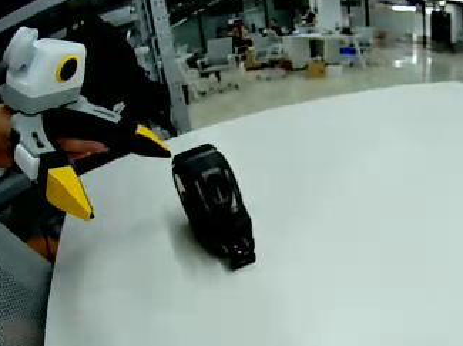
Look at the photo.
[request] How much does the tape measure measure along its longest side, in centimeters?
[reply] 12.3
